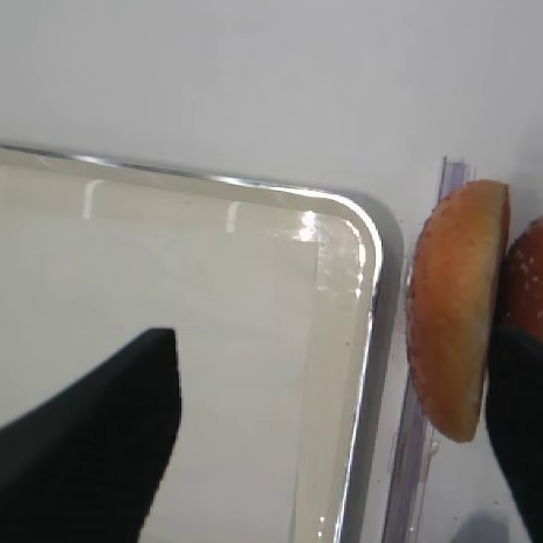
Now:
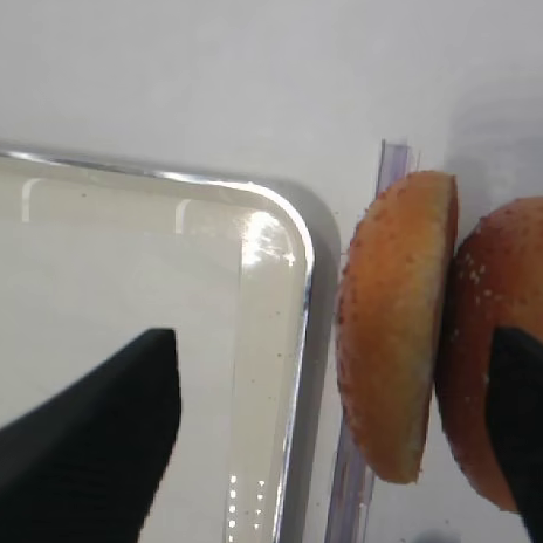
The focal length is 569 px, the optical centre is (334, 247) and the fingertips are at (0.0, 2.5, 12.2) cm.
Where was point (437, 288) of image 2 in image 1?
[493, 267]
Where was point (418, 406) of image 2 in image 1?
[478, 362]
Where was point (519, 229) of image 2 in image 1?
out of view
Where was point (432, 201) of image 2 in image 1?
[489, 201]
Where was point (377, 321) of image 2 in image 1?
[444, 293]
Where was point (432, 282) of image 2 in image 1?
[490, 262]
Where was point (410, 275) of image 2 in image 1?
[471, 256]
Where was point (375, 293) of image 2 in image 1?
[442, 271]
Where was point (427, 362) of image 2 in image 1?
[486, 325]
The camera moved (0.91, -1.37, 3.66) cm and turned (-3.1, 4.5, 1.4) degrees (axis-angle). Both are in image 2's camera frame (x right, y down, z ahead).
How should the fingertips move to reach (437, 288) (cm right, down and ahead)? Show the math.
Same point in image 1: (493, 267)
Lens distortion: small
Corrected for the turn = (493, 267) rotated by (3.1, -4.5, -1.4) degrees = (446, 233)
Shift in y = 233 - 288 = -55 px
Pixels from centre = 233 - 247 = -14 px
Depth = (focal length · move down - pixels from centre · move ahead) / shift = (569 · (-1.37) - (-14) · 3.66) / (-55) = (-779.53 - (-51.24)) / (-55) = -728.29 / (-55) = 13.2 cm
Right of the camera = (x - centre x) · depth / focal length = (437 - 334) · 13.2 / 569 = 2.4 cm
Down from the camera = (y - centre y) · depth / focal length = (288 - 247) · 13.2 / 569 = 1.0 cm
Offset = (right, down, depth) - fingertips = (2.4, 1.0, 13.2) - (0.0, 2.5, 12.2) = (2.4, -1.5, 1.0) cm
If I closed now, would that point be between the fingertips? no
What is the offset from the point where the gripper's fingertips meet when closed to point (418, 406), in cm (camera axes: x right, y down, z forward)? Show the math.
Same point in image 1: (478, 362)
Lens distortion: small
Corrected for the turn = (478, 362) rotated by (3.1, -4.5, -1.4) degrees = (432, 326)
Shift in y = 326 - 406 = -80 px
Pixels from centre = 326 - 247 = 79 px
Depth = (focal length · move down - pixels from centre · move ahead) / shift = (569 · (-1.37) - 79 · 3.66) / (-80) = (-779.53 - 289.14) / (-80) = -1068.67 / (-80) = 13.4 cm
Right of the camera = (x - centre x) · depth / focal length = (418 - 334) · 13.4 / 569 = 2.0 cm
Down from the camera = (y - centre y) · depth / focal length = (406 - 247) · 13.4 / 569 = 3.7 cm
Offset = (right, down, depth) - fingertips = (2.0, 3.7, 13.4) - (0.0, 2.5, 12.2) = (2.0, 1.2, 1.2) cm
If I closed now, would that point be between the fingertips? maybe
